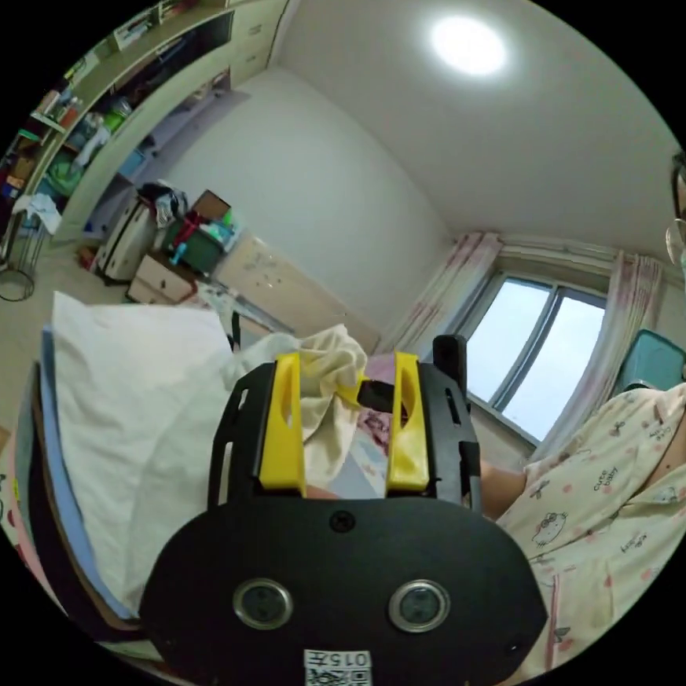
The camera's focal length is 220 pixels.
Estimate how far from the lens the surface at (362, 324) is. Answer in feet.
11.0
I want to know how far the surface at (521, 318) is from the camera. Answer in feet.
7.4
Figure out whether the surface at (463, 295) or the surface at (176, 300) is nearer the camera.
surface at (176, 300)
How far apart, point to point, are the surface at (347, 241) and the surface at (176, 300) in feet?
7.2
The surface at (299, 170) — depth in feet?
7.5
